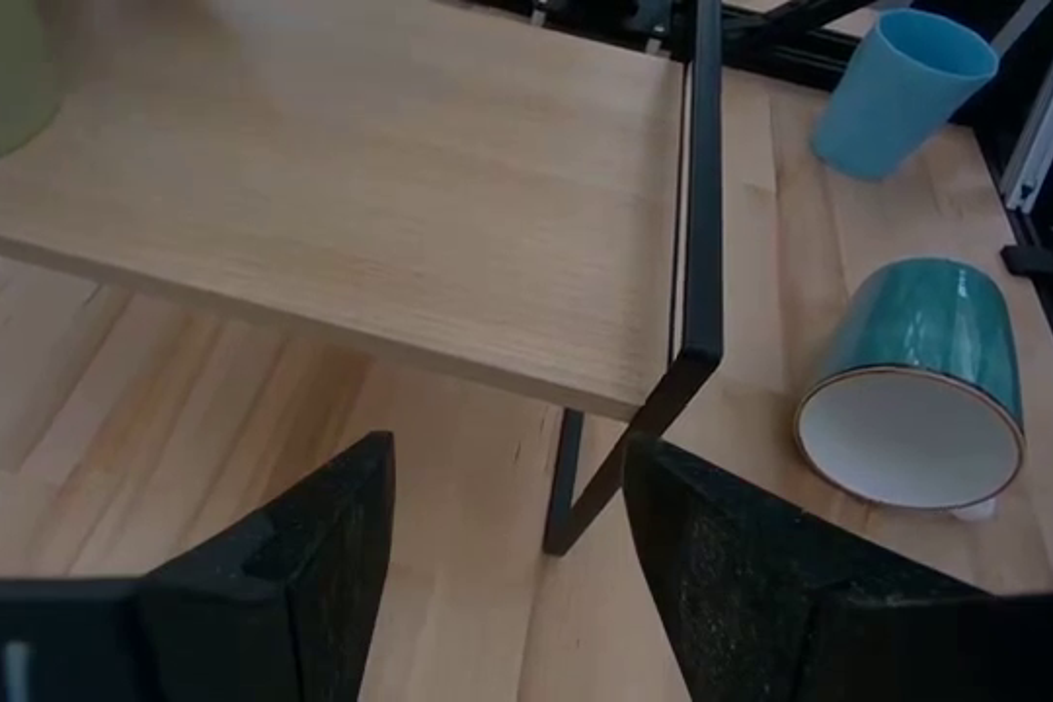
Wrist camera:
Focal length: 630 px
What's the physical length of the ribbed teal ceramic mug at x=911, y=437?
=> 13.9 cm
